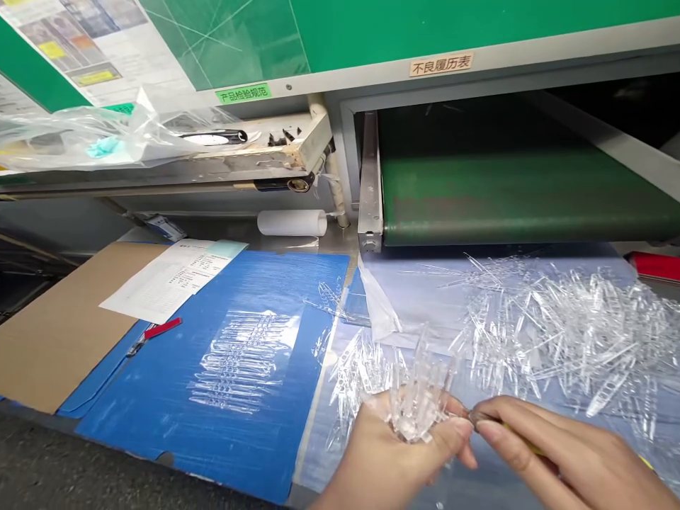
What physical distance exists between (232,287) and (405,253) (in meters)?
0.411

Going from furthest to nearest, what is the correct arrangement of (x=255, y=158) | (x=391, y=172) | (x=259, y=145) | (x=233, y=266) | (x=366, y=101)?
(x=233, y=266), (x=391, y=172), (x=366, y=101), (x=259, y=145), (x=255, y=158)

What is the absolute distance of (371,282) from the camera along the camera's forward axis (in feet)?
1.489

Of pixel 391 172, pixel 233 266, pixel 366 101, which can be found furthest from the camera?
pixel 233 266

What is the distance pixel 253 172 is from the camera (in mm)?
300

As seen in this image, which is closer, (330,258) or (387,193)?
(387,193)

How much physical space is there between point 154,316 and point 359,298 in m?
0.458

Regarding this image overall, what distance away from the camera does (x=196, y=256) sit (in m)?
0.603

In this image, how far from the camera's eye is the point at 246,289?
1.636 ft

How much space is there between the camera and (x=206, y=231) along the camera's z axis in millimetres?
667

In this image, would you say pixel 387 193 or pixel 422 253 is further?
pixel 422 253

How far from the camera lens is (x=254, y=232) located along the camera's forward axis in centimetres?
61.9

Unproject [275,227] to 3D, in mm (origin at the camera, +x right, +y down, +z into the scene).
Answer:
(-162, -93, 559)

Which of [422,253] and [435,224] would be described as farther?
[422,253]

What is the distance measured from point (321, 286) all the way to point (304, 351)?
0.165 m

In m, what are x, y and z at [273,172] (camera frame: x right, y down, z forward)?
(-0.087, -0.145, 0.293)

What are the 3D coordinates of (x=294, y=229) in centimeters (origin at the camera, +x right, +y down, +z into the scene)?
(-11.2, -8.3, 55.1)

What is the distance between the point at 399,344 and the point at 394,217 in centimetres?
28.6

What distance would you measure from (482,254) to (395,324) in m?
0.272

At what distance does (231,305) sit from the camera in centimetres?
47.4

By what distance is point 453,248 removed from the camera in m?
0.493

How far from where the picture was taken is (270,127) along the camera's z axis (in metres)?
0.400

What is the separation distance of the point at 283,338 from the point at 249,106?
1.943ft
